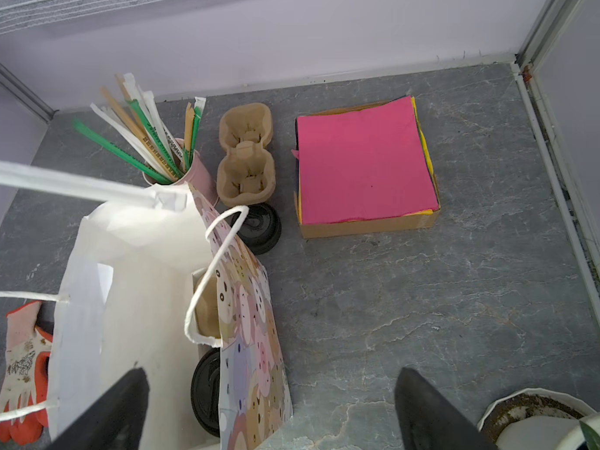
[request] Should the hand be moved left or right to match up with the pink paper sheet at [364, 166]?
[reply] right
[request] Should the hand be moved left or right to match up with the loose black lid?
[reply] left
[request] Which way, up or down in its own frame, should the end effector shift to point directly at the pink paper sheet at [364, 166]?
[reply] down
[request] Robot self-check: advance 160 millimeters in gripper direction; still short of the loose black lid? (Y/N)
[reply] Y
